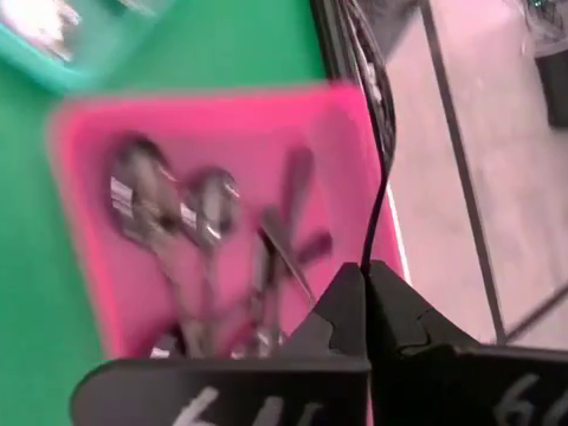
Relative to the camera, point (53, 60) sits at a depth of 8.6 in.
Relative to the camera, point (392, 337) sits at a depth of 2.6 in.
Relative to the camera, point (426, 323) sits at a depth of 2.6 in.
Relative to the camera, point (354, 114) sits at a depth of 11.0 in.
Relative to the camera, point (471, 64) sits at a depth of 68.7 in.
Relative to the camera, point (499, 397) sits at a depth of 1.4 in.
